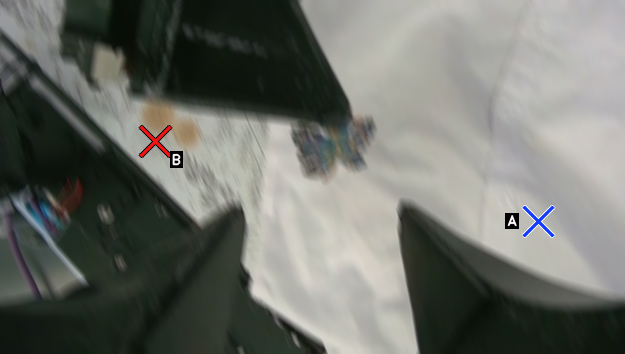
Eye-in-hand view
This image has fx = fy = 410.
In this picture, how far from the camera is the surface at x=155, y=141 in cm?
Roughly 43.9 centimetres.
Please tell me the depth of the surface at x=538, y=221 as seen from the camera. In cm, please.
Roughly 31.8 centimetres.
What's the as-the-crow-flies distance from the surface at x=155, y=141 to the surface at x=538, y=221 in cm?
Roughly 37.1 centimetres.
